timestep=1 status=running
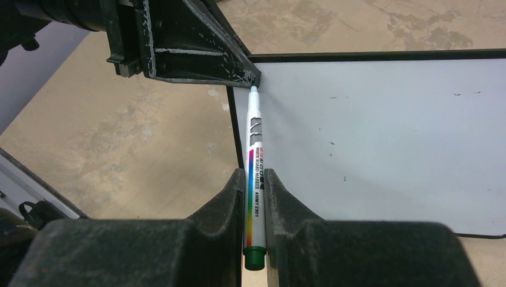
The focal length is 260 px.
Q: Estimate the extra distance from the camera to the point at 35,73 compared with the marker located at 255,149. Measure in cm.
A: 31.4 cm
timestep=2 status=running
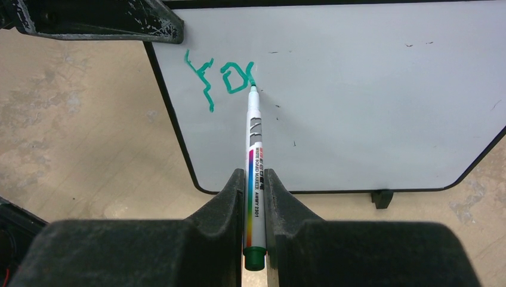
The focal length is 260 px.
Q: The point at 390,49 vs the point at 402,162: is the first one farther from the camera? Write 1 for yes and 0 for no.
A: 0
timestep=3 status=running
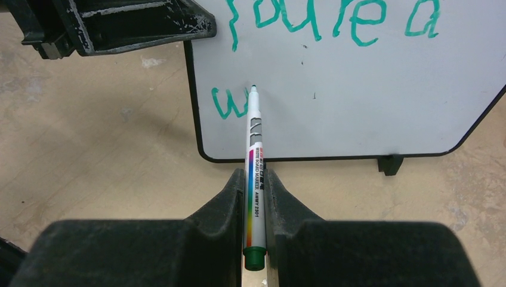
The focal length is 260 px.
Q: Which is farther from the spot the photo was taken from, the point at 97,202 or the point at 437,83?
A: The point at 97,202
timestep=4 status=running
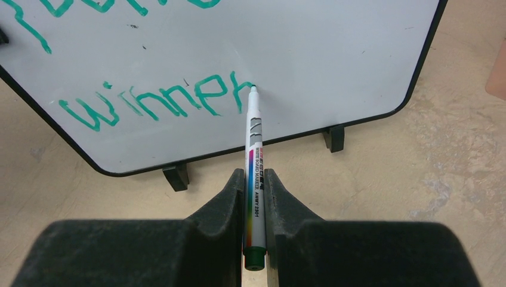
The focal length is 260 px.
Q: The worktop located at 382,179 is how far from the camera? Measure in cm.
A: 26.8 cm
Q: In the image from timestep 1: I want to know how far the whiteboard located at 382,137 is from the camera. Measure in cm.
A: 22.9 cm
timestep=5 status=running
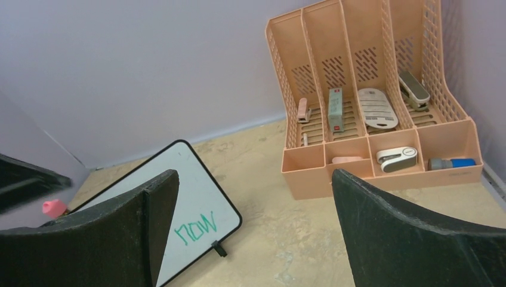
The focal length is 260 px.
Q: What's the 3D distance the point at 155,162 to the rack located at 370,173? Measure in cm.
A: 40.0 cm
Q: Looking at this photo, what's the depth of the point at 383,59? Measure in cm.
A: 62.1 cm
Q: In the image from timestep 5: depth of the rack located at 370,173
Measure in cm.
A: 47.8 cm
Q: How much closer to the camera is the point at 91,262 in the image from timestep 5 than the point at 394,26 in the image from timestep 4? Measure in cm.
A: 10.8 cm
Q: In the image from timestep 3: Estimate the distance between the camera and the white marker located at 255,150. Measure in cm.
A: 15.2 cm
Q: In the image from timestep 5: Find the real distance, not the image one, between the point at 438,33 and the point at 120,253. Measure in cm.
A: 60.5 cm
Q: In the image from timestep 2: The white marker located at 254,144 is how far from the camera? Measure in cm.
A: 15.4 cm
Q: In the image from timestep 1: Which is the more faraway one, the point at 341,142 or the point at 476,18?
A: The point at 476,18
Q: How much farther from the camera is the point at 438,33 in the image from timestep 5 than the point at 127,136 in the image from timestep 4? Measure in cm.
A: 27.1 cm
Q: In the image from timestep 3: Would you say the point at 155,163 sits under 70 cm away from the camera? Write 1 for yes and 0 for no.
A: 1
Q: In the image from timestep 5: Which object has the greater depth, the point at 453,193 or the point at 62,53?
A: The point at 62,53
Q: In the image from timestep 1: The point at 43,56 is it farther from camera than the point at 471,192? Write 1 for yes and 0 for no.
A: 1
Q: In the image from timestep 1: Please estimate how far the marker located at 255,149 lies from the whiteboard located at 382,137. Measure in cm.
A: 13.6 cm
